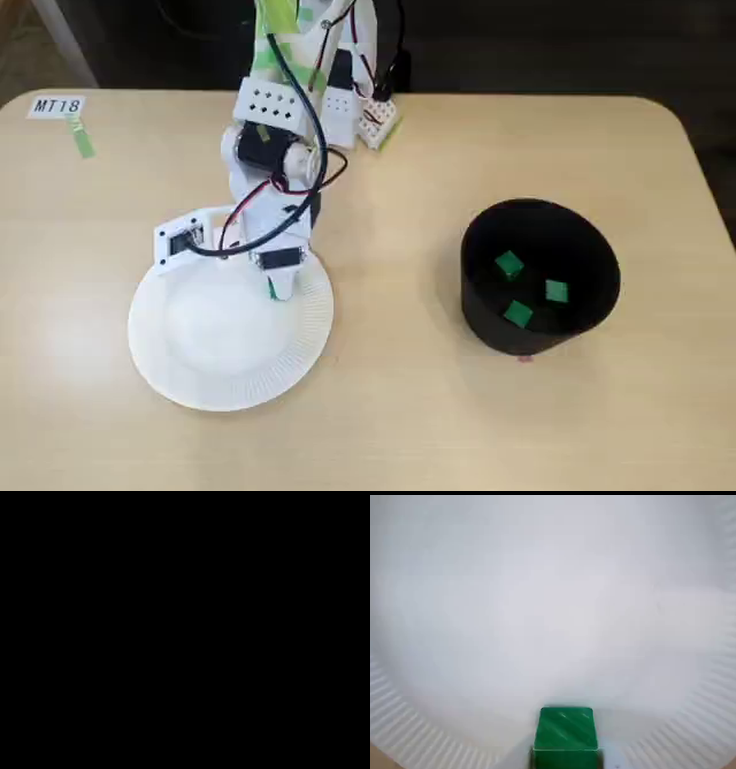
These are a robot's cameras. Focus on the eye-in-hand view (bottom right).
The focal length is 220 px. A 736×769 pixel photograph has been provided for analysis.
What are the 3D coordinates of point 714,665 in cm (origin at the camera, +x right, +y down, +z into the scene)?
(6.6, 1.4, 9.4)

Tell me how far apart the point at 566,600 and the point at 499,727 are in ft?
0.236

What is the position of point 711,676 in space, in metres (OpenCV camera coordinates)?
(0.066, 0.019, 0.095)

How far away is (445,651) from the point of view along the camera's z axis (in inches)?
3.81

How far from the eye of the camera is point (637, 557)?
0.282 ft

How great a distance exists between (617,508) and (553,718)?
85 mm

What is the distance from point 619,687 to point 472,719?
75 mm

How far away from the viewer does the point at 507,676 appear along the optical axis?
0.100 metres

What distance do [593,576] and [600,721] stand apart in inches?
2.64

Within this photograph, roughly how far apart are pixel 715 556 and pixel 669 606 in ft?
0.072

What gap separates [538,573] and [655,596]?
0.046 meters

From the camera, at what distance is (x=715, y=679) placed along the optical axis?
0.095 meters

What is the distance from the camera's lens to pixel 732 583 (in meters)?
0.086

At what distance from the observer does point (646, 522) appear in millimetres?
83

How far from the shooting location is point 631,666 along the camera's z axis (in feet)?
0.319

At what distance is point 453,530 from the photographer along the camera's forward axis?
3.28 inches

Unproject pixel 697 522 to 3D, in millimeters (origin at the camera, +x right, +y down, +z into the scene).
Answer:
(50, -38, 82)

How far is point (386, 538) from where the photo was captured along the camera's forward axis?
8.3cm
